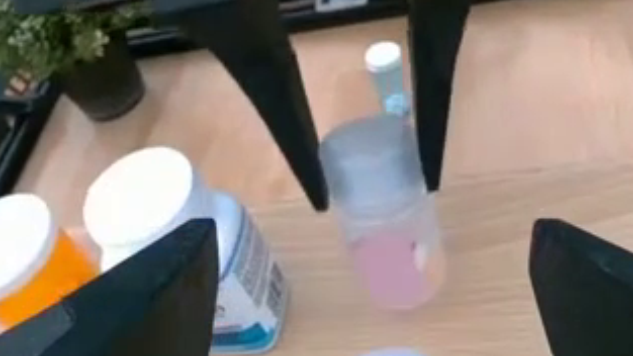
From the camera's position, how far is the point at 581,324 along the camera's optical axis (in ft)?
0.299

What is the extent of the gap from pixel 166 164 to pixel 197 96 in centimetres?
40.3

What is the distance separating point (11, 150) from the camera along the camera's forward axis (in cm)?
60.7

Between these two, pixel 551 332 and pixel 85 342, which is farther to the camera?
pixel 551 332

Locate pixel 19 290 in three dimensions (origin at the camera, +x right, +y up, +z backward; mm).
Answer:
(-106, -40, -233)

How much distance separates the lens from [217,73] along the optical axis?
619 millimetres

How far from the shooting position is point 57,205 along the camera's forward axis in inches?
22.04

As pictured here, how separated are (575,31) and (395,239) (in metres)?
0.389

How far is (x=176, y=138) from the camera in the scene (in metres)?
0.573

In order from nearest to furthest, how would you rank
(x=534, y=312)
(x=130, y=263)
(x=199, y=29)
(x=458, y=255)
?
(x=130, y=263), (x=199, y=29), (x=534, y=312), (x=458, y=255)

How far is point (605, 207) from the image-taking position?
10.01 inches

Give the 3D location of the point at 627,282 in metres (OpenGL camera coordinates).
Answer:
(0.038, -0.013, -0.081)

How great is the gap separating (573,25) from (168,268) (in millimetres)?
513

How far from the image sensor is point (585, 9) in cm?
53.5

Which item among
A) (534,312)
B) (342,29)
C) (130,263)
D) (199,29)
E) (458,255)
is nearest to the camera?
(130,263)

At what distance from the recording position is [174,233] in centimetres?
10.2

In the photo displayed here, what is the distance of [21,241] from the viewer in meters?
0.238

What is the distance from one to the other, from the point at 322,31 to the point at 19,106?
303 millimetres

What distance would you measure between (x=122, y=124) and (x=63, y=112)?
3.22 inches

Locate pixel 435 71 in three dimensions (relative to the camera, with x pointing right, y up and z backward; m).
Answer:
(0.034, 0.031, -0.188)

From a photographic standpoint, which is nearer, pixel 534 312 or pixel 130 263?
pixel 130 263

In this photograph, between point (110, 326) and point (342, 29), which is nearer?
point (110, 326)
